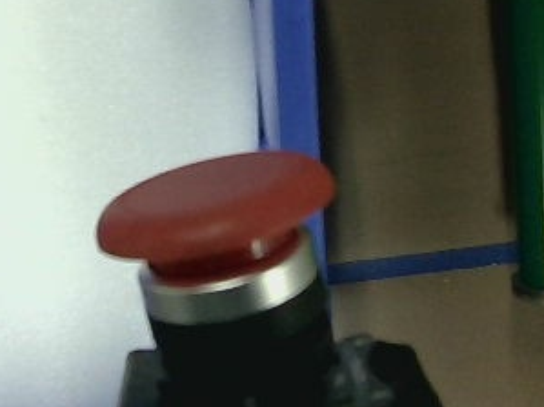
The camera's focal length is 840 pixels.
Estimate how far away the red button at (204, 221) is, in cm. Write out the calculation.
Actual span: about 3.7 cm
Opposite edges: (105, 251), (334, 184)
Span in the image = sqrt((334 - 105)^2 + (251 - 184)^2) = 239 px
Distance = focal length * actual span / span in the image = 840 * 3.7 / 239 = 13.0 cm
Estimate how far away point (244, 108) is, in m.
0.35
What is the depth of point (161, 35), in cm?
34.7
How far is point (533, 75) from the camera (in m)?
0.31
